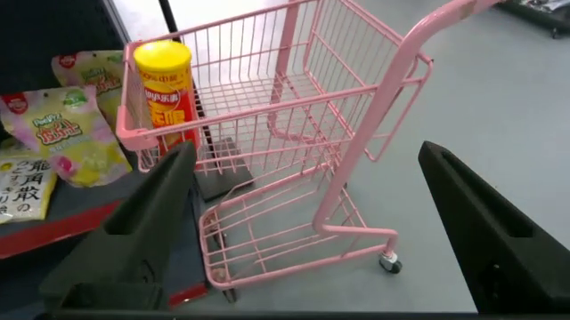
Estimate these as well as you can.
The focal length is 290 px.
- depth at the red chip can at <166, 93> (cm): 39.6
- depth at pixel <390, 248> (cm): 89.8
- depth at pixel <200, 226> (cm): 98.9
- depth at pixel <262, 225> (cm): 108.7
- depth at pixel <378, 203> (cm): 112.9
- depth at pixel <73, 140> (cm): 57.0
